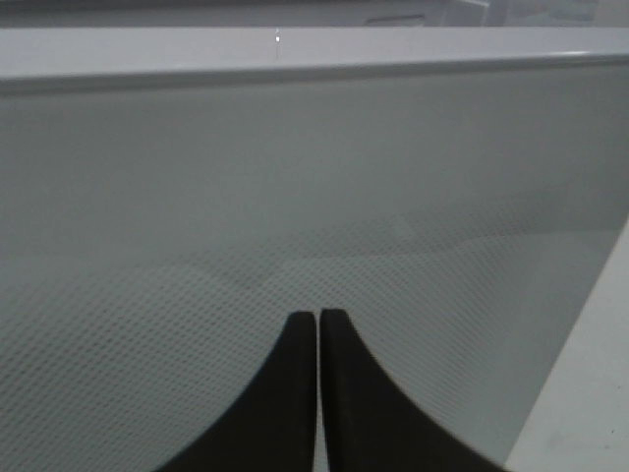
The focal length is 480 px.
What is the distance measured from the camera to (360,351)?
0.095m

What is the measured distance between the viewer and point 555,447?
1.058 feet

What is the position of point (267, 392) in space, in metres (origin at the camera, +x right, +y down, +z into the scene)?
(-0.008, 0.030, 0.082)

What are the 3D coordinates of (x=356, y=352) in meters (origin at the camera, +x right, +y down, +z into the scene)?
(0.008, 0.027, 0.094)

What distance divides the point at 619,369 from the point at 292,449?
41.2 centimetres

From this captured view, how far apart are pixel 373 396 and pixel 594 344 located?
403mm

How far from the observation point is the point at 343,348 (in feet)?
0.315

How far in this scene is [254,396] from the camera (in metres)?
0.081

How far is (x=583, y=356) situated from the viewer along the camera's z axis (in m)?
0.394

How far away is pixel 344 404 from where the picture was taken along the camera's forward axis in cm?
7.8

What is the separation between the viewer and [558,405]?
35.1 cm

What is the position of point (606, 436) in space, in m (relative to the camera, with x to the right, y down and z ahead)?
(0.201, 0.151, 0.333)

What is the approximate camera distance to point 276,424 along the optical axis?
0.237 feet

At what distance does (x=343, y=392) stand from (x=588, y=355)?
0.391m

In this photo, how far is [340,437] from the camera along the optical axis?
7.2 centimetres
